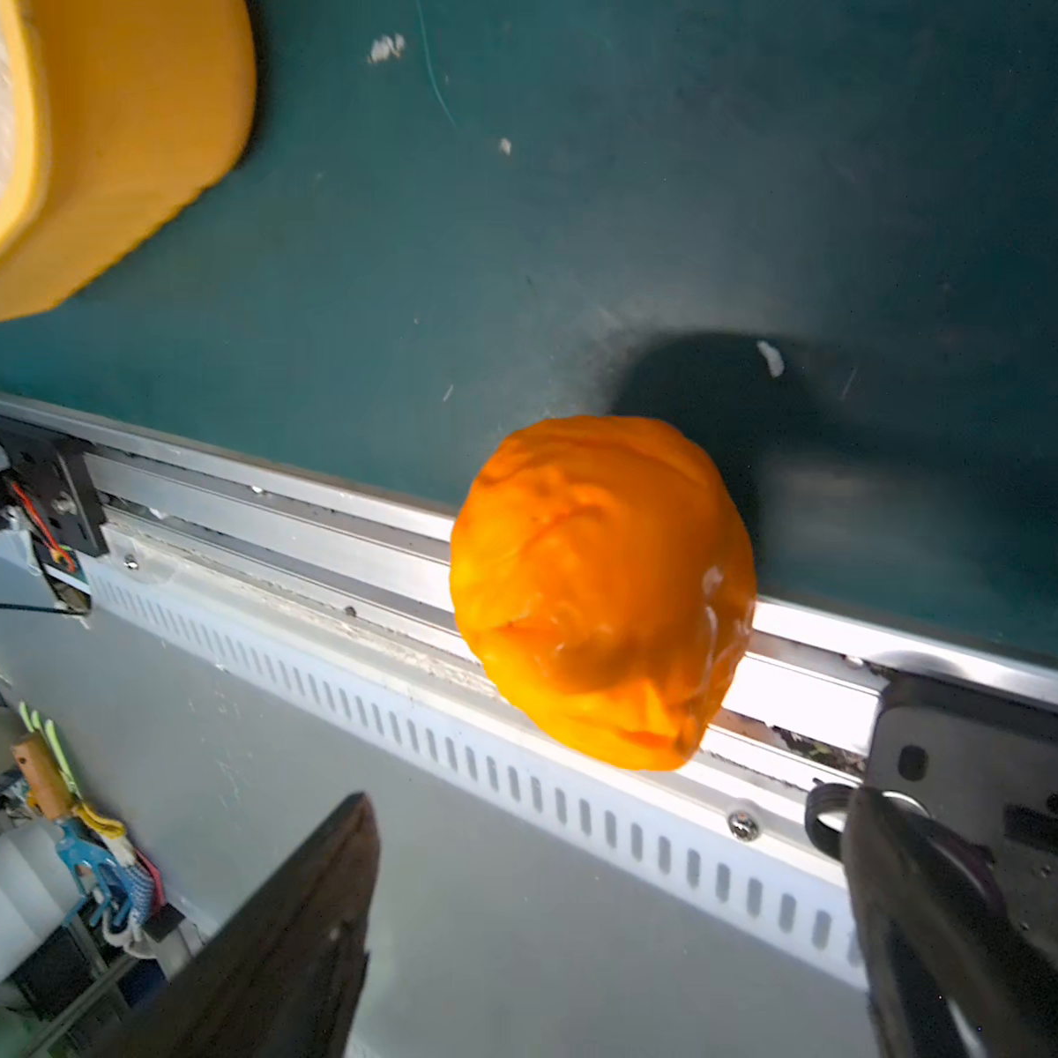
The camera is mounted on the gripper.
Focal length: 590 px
(1) Which way must the orange at (599, 541) move to reach the yellow tray at (135, 75), left or right?
Solution: Left.
(2) In this photo, which way must the yellow tray at (135, 75) travel vertically to reach the orange at (599, 541): up or down?
Solution: Down.
(3) Is the orange at (599, 541) less than 3 cm wide? Reply YES or NO.
Solution: NO.
